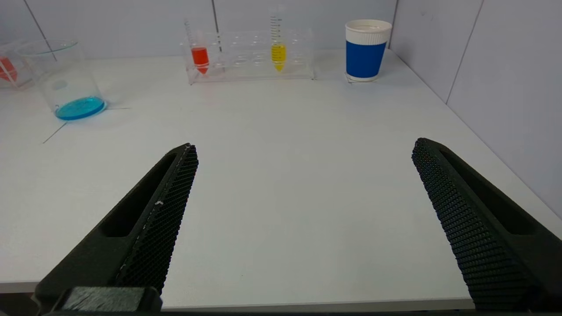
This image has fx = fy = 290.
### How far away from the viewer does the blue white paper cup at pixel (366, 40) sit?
About 467 mm.

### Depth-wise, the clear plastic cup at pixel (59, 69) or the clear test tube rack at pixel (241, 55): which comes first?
The clear plastic cup.

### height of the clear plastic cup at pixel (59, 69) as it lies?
About 103 mm.

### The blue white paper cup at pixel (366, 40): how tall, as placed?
About 90 mm.

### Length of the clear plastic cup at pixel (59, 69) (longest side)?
About 129 mm.

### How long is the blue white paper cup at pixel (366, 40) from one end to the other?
About 109 mm.

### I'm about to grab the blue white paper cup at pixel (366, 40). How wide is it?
About 64 mm.

